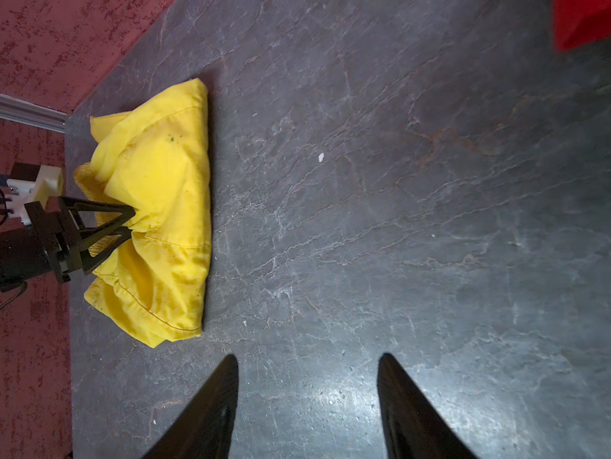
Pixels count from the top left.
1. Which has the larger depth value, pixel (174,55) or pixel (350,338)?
pixel (174,55)
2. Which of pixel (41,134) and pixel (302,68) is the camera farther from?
pixel (41,134)
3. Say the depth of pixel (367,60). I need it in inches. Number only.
8.3
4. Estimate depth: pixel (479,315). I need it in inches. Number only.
6.7
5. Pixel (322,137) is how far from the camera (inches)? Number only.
9.2
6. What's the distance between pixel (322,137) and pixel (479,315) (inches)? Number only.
6.9
